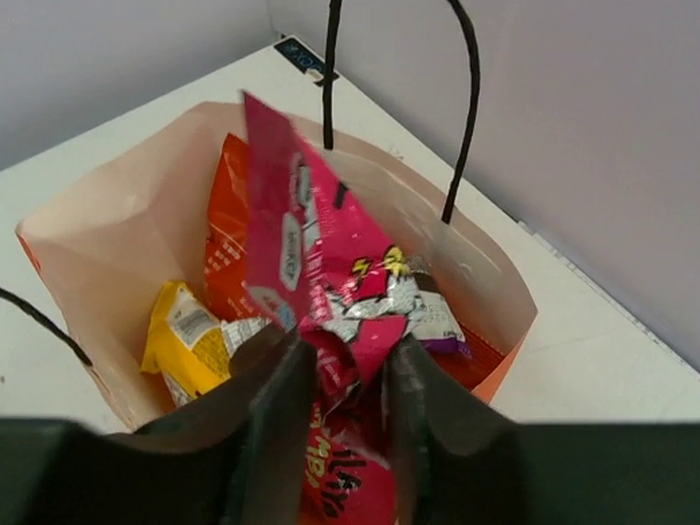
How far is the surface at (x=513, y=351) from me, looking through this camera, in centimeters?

23.0 cm

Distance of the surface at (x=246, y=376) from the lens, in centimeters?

10.0 cm

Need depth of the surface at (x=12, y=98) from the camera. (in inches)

24.1 in

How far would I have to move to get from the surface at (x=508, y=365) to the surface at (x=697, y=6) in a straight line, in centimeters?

26.5 cm

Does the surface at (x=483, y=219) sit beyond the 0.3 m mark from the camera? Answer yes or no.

yes

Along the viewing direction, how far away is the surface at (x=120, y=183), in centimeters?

26.7 cm

